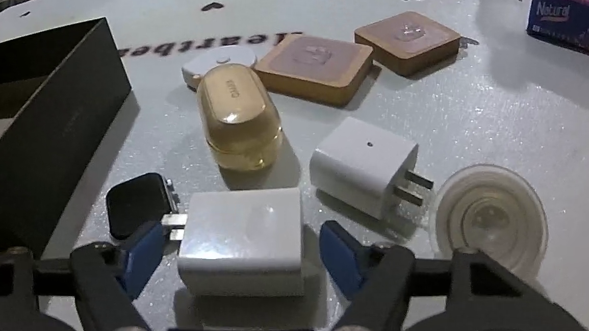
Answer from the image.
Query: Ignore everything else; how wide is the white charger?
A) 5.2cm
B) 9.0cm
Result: A
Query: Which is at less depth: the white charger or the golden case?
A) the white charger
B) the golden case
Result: A
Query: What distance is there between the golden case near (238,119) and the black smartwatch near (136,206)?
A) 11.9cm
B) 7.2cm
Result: B
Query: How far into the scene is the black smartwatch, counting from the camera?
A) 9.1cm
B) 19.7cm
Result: B
